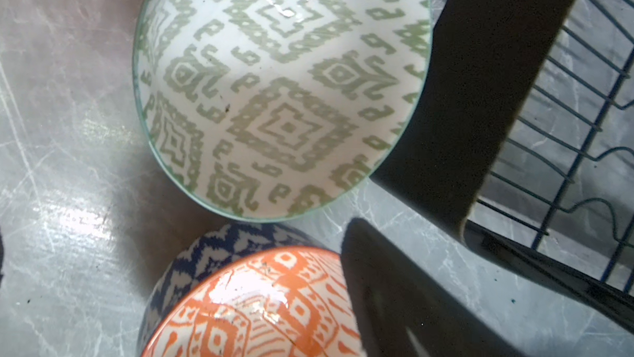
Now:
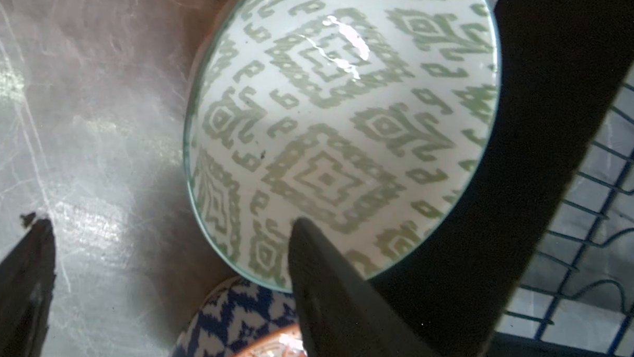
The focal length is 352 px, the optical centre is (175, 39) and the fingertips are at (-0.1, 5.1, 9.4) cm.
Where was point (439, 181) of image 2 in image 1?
[386, 116]
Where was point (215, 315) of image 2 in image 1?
[187, 257]
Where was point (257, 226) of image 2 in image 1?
[218, 167]
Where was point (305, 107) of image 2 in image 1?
[266, 62]
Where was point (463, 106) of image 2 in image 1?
[404, 44]
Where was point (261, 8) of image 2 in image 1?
out of view
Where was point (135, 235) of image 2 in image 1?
[114, 195]
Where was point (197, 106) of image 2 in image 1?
[156, 59]
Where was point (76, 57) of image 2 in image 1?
[45, 24]
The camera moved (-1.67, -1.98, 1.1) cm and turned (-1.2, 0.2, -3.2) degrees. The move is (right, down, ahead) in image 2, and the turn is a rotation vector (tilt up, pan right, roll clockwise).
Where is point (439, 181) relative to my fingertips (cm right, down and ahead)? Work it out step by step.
Same point in image 1: (386, 116)
Lens distortion: small
Without the rotation = (386, 116) rotated by (1.2, -0.2, 3.2) degrees = (379, 120)
Parallax in y = 120 - 181 = -61 px
Pixels from centre = 120 - 39 = 81 px
Depth = (focal length * move down - pixels from centre * move ahead) / parallax = (352 * (-1.98) - 81 * 1.1) / (-61) = (-696.96 - 89.1) / (-61) = -786.06 / (-61) = 12.9 cm
Right of the camera ≈ 9.7 cm
Down from the camera ≈ 4.9 cm
Offset = (right, down, depth) - fingertips = (9.7, 4.9, 12.9) - (-0.1, 5.1, 9.4) = (9.8, -0.2, 3.5) cm
Is that point where the fingertips would close? no
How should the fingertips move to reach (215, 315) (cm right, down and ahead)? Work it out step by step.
Same point in image 1: (187, 257)
Lens distortion: small
Without the rotation = (187, 257) rotated by (1.2, -0.2, 3.2) degrees = (174, 247)
Parallax in y = 247 - 315 = -68 px
Pixels from centre = 247 - 39 = 208 px
Depth = (focal length * move down - pixels from centre * move ahead) / parallax = (352 * (-1.98) - 208 * 1.1) / (-68) = (-696.96 - 228.8) / (-68) = -925.76 / (-68) = 13.6 cm
Right of the camera ≈ 1.6 cm
Down from the camera ≈ 10.0 cm
Offset = (right, down, depth) - fingertips = (1.6, 10.0, 13.6) - (-0.1, 5.1, 9.4) = (1.7, 4.9, 4.2) cm
Is that point where the fingertips would close? no
